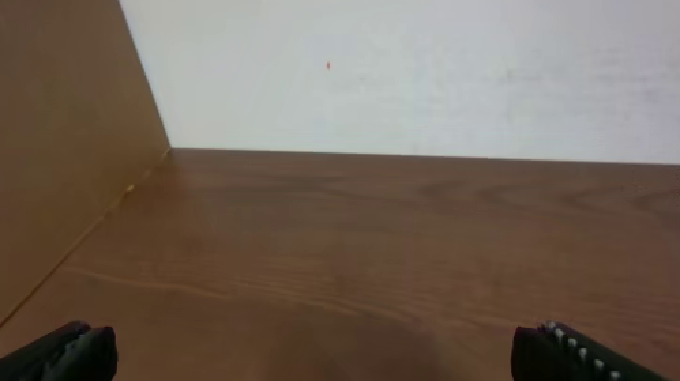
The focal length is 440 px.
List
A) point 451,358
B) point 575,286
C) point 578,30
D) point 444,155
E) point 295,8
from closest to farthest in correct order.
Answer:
1. point 451,358
2. point 575,286
3. point 578,30
4. point 295,8
5. point 444,155

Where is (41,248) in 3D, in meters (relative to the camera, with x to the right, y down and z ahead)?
(-0.420, 0.082, 0.596)

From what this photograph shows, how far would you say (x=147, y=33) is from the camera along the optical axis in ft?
2.445

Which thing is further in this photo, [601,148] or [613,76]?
[601,148]

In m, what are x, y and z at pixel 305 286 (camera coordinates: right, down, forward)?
(-0.045, 0.124, 0.568)

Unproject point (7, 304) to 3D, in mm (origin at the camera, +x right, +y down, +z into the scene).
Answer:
(-435, 149, 550)

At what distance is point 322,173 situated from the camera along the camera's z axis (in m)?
0.773

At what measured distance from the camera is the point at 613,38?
61.6 centimetres

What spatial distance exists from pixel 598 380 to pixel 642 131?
0.742m

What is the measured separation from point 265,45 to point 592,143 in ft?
1.780

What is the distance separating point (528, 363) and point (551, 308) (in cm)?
46.8

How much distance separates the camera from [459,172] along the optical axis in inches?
29.10

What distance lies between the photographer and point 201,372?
1.572ft

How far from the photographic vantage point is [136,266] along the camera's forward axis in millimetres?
626

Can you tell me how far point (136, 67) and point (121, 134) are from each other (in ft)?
0.412

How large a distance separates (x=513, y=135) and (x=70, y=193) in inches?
27.37

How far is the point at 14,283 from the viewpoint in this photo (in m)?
0.557

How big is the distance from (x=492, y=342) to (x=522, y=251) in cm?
15.2

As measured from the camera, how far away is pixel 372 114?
75.8 centimetres

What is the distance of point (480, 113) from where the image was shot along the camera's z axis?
2.355 feet

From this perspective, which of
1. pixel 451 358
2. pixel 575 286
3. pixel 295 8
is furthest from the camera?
pixel 295 8

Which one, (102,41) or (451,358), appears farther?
(102,41)
